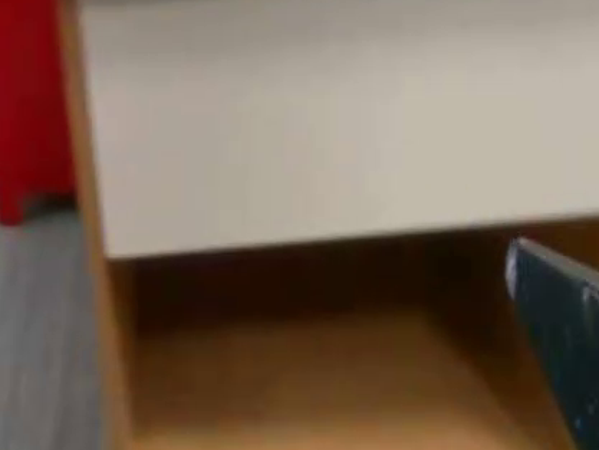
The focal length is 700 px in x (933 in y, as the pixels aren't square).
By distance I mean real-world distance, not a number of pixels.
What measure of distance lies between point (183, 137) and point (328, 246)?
0.44m

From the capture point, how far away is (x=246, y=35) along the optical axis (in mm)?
408

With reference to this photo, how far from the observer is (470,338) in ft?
2.50

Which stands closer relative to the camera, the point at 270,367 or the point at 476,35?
the point at 476,35

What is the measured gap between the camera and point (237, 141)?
43.8 centimetres

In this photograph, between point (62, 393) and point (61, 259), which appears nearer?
point (62, 393)

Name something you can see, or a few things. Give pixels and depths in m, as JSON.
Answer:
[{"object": "table", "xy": [379, 85], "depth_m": 0.440}]

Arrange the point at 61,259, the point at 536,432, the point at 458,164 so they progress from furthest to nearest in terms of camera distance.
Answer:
the point at 61,259 → the point at 536,432 → the point at 458,164

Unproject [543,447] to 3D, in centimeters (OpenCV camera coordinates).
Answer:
(20.7, 14.7, 66.8)

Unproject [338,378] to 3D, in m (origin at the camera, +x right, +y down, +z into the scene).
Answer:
(0.034, 0.113, 0.711)

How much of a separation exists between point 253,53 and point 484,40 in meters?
0.14

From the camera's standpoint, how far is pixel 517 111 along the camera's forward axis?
0.47 metres

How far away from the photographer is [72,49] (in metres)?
0.39

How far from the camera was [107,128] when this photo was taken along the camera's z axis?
415mm

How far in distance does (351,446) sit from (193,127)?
31.6cm

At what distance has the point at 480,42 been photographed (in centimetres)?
44.0

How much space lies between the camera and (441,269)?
2.748ft

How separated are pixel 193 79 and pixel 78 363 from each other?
1.539 feet
